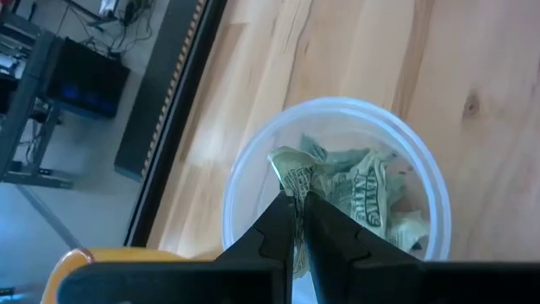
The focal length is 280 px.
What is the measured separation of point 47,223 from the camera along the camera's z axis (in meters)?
2.594

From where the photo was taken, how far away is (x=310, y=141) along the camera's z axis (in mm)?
147

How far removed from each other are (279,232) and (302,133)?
0.083m

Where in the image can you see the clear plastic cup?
(426, 182)

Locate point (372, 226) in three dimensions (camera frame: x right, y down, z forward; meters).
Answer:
(0.049, 0.036, 0.133)

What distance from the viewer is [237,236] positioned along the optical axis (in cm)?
14.8

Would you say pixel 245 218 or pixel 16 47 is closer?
pixel 245 218

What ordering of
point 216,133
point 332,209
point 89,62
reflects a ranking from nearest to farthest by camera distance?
point 332,209 < point 216,133 < point 89,62

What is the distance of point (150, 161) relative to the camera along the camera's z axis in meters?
0.326

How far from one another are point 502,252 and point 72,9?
4.114 meters

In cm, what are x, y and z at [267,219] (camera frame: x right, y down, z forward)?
(-0.1, 1.9, 8.0)

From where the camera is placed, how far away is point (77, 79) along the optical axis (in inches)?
86.27

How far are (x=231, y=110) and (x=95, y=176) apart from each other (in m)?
2.453

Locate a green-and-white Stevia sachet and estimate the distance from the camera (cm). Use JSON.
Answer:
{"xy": [293, 174], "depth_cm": 11.3}

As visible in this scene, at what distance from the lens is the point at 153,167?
32.5 centimetres

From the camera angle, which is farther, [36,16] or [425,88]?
[36,16]

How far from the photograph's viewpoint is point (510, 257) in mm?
144

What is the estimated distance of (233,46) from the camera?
32.0 centimetres

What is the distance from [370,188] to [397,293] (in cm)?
10.5
